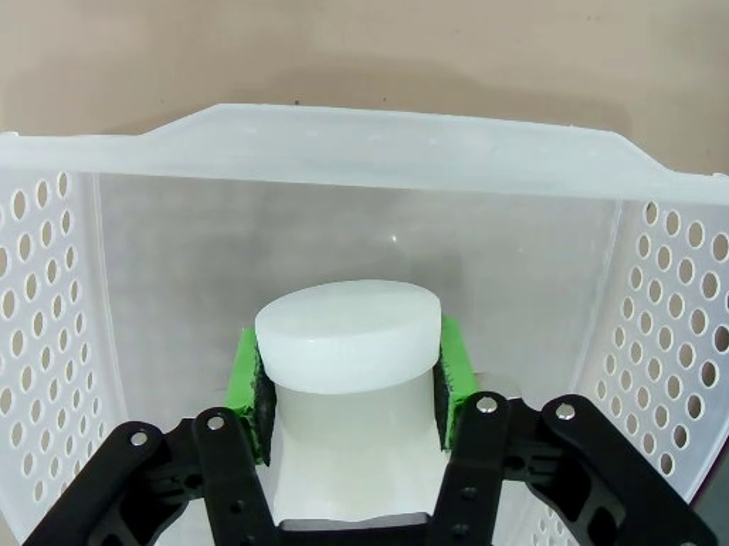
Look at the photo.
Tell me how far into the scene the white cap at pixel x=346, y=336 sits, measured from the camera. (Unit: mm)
122 millimeters.
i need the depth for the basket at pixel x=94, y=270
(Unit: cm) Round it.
16 centimeters.
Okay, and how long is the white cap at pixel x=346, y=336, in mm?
48 millimeters.
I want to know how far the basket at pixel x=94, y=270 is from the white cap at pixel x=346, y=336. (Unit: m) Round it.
0.10 meters.
